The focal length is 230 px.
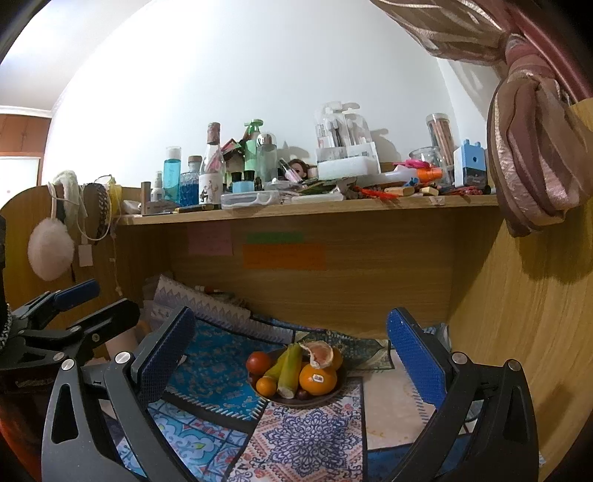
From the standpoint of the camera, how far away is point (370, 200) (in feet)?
0.90

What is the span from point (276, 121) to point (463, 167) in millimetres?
443

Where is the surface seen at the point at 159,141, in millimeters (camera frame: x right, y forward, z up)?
(-441, 625, 355)

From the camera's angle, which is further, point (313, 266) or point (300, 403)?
point (313, 266)

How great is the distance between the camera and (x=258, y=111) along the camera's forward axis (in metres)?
0.53

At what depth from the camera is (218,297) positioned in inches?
22.02

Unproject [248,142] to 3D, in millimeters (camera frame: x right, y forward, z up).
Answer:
(-91, 457, 225)

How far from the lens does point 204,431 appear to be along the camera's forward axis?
250 mm

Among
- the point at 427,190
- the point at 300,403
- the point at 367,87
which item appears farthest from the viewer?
the point at 367,87

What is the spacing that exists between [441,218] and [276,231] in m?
0.39

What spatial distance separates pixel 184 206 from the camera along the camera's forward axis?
39.6 centimetres

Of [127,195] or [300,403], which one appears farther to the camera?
[127,195]

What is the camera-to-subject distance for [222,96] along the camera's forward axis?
549 mm

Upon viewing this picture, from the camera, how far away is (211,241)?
0.59 m

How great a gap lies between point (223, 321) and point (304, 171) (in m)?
0.37

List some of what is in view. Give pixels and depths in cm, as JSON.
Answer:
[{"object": "big orange", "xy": [318, 379], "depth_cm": 33.7}, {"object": "red tomato", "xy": [259, 362], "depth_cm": 39.8}, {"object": "wooden shelf", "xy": [307, 207], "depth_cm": 29.7}, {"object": "dark round plate", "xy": [333, 393], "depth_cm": 33.7}]

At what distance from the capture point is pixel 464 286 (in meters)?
0.37

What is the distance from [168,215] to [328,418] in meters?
0.44
